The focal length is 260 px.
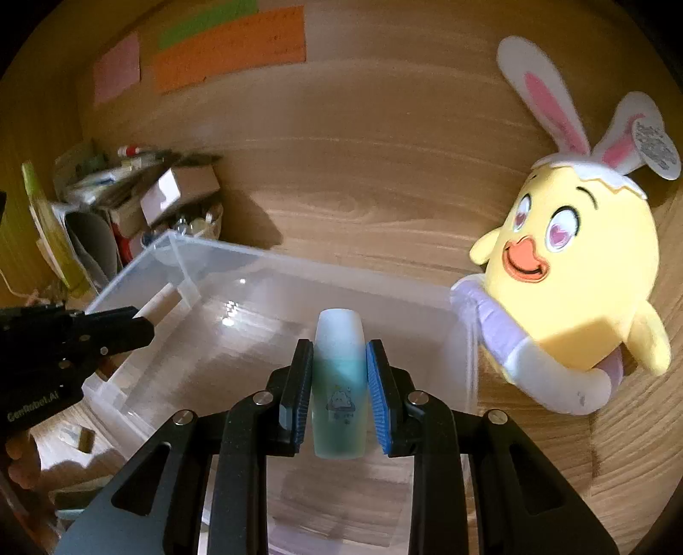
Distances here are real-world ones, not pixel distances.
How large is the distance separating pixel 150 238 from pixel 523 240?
1.151ft

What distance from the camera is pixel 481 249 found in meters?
0.234

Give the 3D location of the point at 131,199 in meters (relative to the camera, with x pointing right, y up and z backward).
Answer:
(-0.241, 0.098, -0.227)

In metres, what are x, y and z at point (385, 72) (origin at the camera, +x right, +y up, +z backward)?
(0.041, 0.180, -0.169)

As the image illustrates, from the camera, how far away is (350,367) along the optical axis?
10.9cm

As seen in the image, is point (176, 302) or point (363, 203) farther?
point (363, 203)

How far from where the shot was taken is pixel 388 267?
0.991 ft

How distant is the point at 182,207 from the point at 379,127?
0.222 m

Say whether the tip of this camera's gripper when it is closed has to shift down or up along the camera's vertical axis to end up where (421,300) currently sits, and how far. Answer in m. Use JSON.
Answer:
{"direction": "up", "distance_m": 0.025}

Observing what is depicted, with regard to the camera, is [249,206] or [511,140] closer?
[511,140]

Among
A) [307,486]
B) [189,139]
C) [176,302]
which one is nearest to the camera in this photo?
[307,486]

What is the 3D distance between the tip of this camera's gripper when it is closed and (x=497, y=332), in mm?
92

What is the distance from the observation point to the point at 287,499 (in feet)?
0.398

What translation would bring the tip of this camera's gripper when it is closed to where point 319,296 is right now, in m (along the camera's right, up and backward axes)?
(-0.014, 0.027, -0.059)

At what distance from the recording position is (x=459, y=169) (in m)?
0.210

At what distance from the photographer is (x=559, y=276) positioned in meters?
0.111

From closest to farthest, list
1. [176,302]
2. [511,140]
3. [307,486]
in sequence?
[307,486] < [176,302] < [511,140]

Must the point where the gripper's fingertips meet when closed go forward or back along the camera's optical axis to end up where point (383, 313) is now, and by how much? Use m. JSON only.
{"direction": "forward", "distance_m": 0.053}

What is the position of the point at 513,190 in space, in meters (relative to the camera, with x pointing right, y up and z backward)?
(0.171, 0.090, -0.202)

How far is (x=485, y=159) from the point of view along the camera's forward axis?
195mm

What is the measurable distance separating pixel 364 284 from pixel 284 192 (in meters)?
0.165

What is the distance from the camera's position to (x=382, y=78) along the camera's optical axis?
6.84 inches

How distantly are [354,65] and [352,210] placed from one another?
0.150 metres

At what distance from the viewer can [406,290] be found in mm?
162

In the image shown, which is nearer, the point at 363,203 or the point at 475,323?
the point at 475,323

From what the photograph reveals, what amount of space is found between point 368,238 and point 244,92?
0.210 metres

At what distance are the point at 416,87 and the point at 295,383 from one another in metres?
0.233
